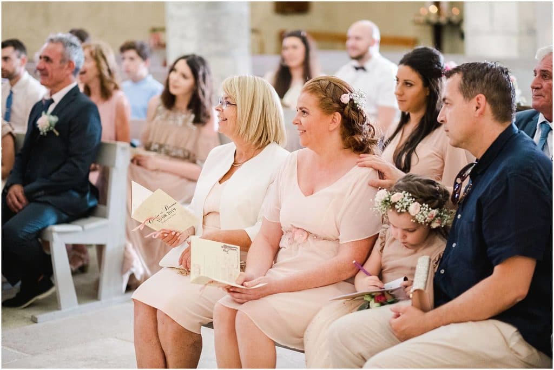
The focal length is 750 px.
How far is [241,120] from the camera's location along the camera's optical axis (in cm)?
335

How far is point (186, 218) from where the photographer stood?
10.5ft

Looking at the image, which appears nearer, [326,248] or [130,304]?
[326,248]

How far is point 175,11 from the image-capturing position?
7.48 meters

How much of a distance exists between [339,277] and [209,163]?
102 centimetres

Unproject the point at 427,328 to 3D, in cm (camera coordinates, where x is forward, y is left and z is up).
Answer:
(239, -48, -46)

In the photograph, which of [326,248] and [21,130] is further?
[21,130]

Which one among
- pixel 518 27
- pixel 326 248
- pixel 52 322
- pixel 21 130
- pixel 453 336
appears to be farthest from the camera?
pixel 518 27

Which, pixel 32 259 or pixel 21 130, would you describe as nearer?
pixel 32 259

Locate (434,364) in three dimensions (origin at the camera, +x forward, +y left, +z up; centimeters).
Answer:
(230, -48, -55)

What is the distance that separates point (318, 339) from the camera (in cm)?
265

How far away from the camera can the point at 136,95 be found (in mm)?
7621

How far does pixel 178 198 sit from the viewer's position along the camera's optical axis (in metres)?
5.37

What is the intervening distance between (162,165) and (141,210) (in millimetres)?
2325

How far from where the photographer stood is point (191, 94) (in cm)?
546

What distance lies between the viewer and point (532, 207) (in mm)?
2264

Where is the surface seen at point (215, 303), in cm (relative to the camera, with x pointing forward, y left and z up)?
(303, 25, -48)

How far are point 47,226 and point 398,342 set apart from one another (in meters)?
2.94

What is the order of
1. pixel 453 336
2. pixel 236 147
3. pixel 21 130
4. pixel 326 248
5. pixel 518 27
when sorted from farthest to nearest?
pixel 518 27 → pixel 21 130 → pixel 236 147 → pixel 326 248 → pixel 453 336

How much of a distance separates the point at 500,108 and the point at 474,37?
325 inches

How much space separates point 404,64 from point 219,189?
1.11m

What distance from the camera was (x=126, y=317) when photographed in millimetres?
4664

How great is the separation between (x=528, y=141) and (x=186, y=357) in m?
1.60
